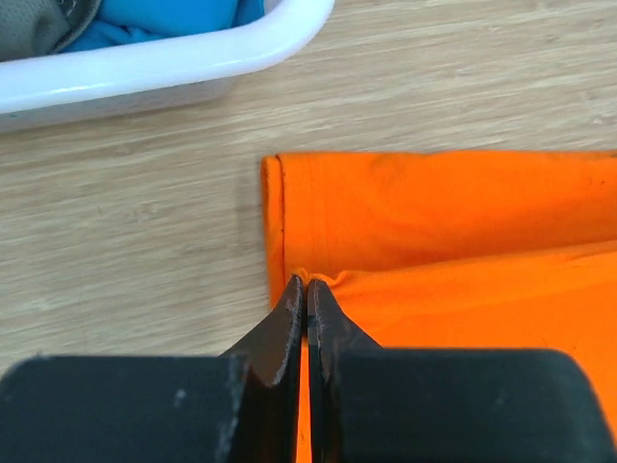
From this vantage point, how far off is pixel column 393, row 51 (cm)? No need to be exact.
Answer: 24 cm
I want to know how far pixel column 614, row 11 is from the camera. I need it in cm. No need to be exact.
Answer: 26 cm
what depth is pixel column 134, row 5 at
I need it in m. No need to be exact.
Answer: 0.14 m
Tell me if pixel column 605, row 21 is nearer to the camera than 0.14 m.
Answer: no
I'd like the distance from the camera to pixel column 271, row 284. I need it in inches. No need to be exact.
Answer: 8 in
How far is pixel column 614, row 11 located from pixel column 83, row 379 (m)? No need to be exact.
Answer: 0.35 m
